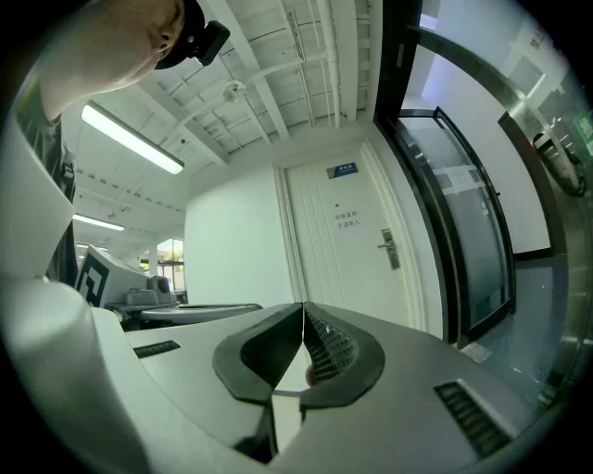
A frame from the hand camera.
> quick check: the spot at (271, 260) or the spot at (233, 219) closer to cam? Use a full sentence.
Of the two, the spot at (271, 260) and the spot at (233, 219), the one nearest the camera is the spot at (271, 260).
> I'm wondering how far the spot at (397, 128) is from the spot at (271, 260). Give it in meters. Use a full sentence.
The spot at (271, 260) and the spot at (397, 128) sit about 1.72 m from each other.
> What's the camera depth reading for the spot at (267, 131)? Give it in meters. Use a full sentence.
From where the picture was taken, the spot at (267, 131) is about 1.45 m away.
